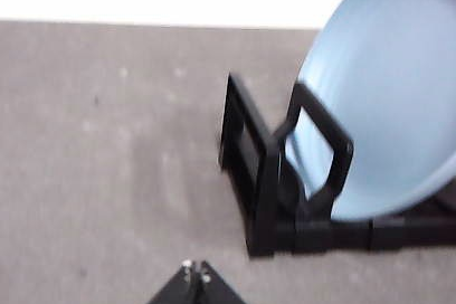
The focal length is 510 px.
Q1. Sorting detections by x ascending, would the blue plate at <429, 75> come before or after an object sitting exactly at the image centre? Return JSON.
A1. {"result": "after"}

Q2. For the quickest grab of the blue plate at <429, 75>, should the gripper parked at the left or right edge of the picture be used? Return JSON.
A2. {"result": "right"}

